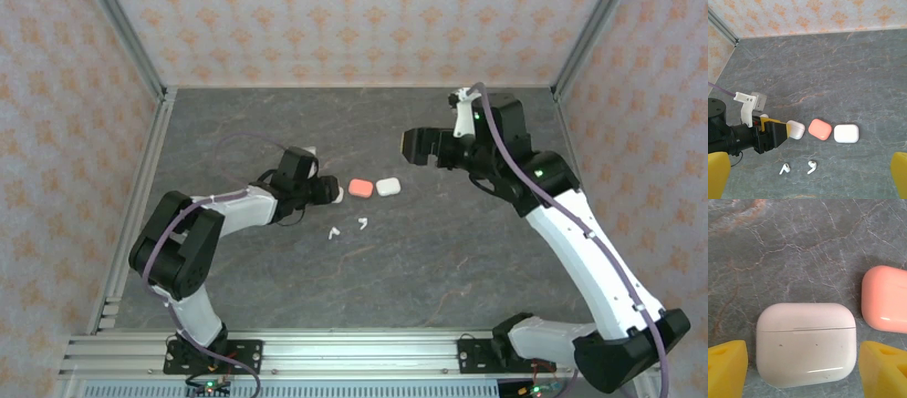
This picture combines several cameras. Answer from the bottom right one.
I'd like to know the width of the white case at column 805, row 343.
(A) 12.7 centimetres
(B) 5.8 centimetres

B

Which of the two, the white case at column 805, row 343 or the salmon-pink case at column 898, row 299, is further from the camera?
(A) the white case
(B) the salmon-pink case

B

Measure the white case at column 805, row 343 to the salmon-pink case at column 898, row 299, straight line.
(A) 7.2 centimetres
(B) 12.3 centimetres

A

